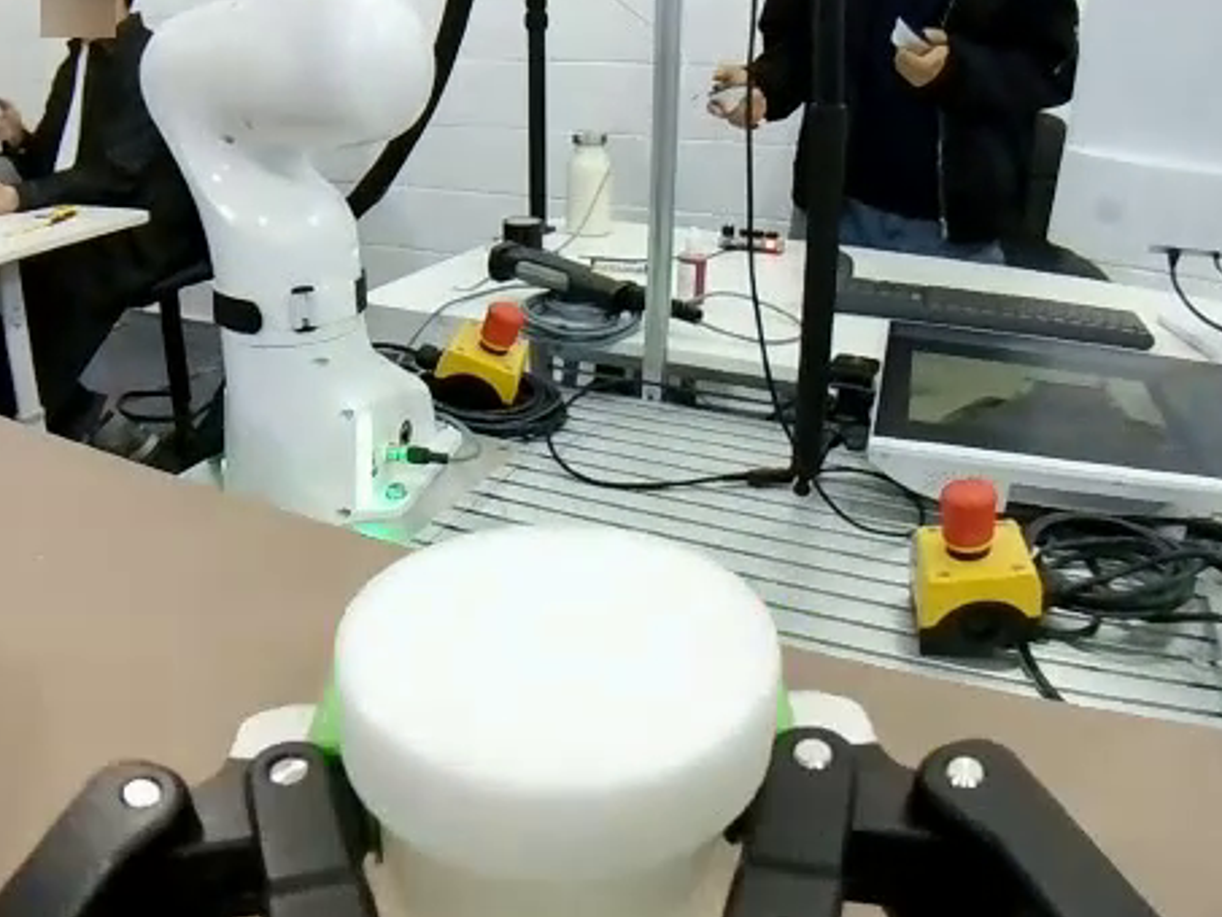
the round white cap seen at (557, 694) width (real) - 4.7 cm
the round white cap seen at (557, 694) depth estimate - 9.9 cm
